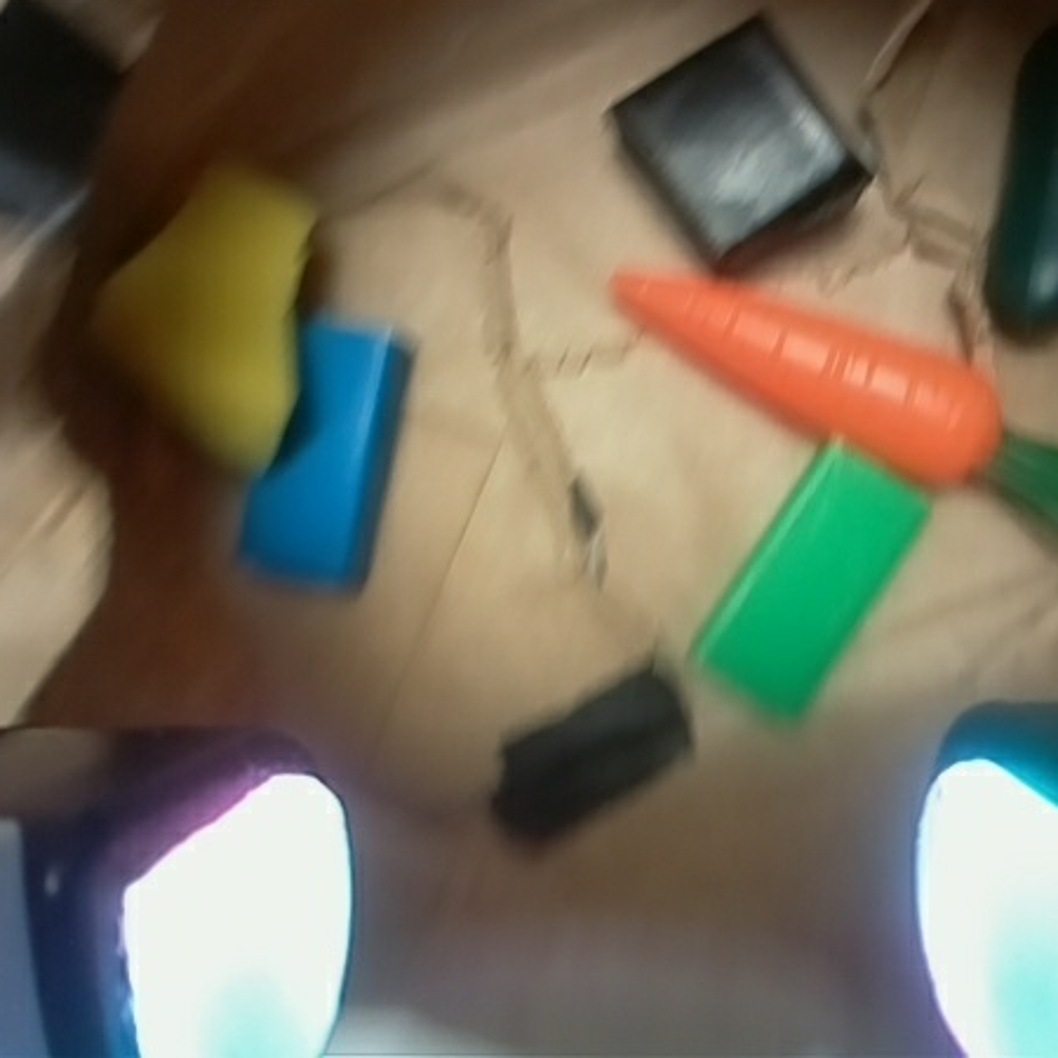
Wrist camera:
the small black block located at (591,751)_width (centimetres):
2.6
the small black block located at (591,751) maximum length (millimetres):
58
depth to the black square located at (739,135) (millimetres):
181
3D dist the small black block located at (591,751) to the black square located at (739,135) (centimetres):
15.6
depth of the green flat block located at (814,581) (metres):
0.188
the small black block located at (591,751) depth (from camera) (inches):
7.8
